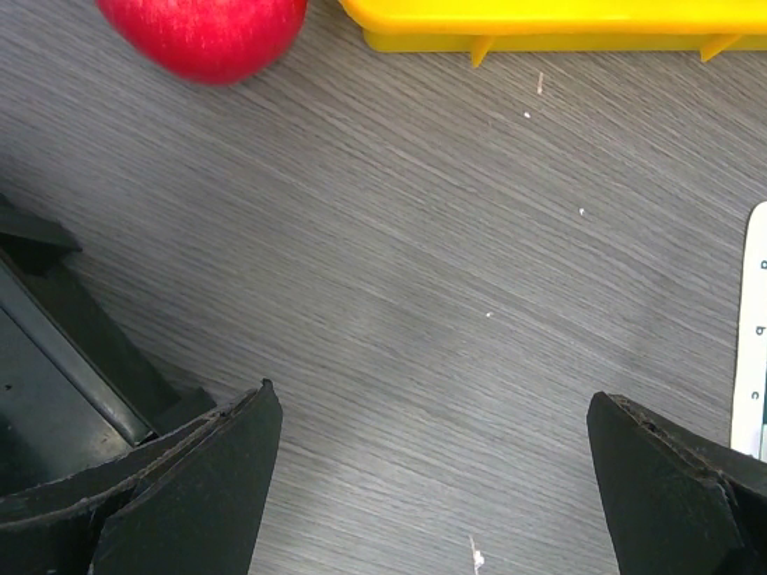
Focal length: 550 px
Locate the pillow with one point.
not found

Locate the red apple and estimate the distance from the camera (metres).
(203, 28), 0.19 meters

